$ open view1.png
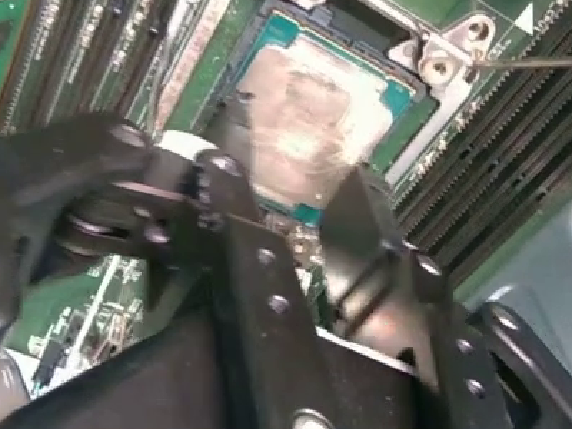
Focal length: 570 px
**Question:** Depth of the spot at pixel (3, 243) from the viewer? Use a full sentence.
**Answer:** Relative to the camera, the spot at pixel (3, 243) sits at a depth of 68 mm.

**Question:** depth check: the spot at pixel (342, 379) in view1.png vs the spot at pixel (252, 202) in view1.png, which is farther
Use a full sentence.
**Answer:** Of the spot at pixel (342, 379) in view1.png and the spot at pixel (252, 202) in view1.png, the more remote from the camera is the spot at pixel (252, 202) in view1.png.

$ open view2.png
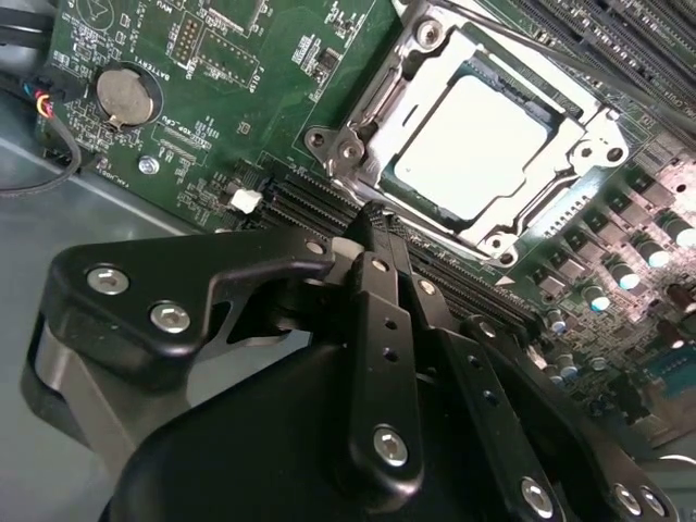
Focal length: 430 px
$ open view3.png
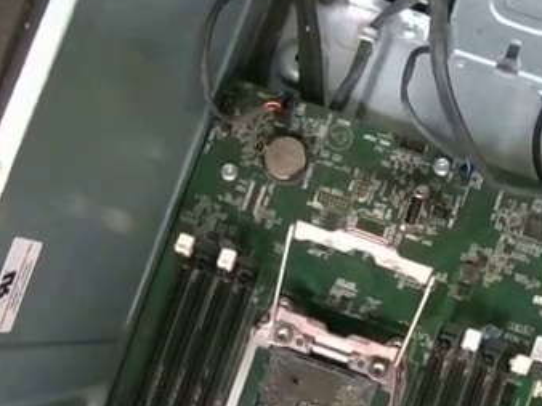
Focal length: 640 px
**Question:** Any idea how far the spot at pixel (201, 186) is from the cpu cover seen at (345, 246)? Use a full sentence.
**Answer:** The distance from the spot at pixel (201, 186) to the cpu cover seen at (345, 246) is 75 mm.

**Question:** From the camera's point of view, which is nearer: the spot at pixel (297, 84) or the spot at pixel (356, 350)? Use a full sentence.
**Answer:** In the depth comparison of the spot at pixel (297, 84) and the spot at pixel (356, 350), the closer one is the spot at pixel (356, 350).

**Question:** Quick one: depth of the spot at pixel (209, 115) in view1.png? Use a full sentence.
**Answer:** The spot at pixel (209, 115) in view1.png lies at roughly 161 mm from the camera.

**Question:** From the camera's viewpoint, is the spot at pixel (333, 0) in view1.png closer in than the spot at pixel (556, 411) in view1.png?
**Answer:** No.

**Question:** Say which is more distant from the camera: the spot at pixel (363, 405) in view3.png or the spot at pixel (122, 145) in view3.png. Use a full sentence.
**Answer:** Ranking the spot at pixel (363, 405) in view3.png and the spot at pixel (122, 145) in view3.png by depth, the farther comes out as the spot at pixel (363, 405) in view3.png.

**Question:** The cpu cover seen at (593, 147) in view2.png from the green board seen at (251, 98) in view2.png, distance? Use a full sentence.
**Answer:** The segment joining the cpu cover seen at (593, 147) in view2.png and the green board seen at (251, 98) in view2.png has a length of 122 mm.

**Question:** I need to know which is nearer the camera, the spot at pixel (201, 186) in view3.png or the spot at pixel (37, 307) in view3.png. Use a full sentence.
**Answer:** Out of the spot at pixel (201, 186) in view3.png and the spot at pixel (37, 307) in view3.png, closest to the camera is the spot at pixel (37, 307) in view3.png.

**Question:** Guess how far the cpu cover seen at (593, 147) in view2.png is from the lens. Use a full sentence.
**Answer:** Along the camera's viewing axis, the cpu cover seen at (593, 147) in view2.png is 149 mm out.

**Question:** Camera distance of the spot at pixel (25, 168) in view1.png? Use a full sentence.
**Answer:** The distance between the lens and the spot at pixel (25, 168) in view1.png is 82 mm.

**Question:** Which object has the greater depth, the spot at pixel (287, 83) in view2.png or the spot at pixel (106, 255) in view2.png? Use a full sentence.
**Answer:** Of the pair the spot at pixel (287, 83) in view2.png and the spot at pixel (106, 255) in view2.png, the one farther out is the spot at pixel (287, 83) in view2.png.

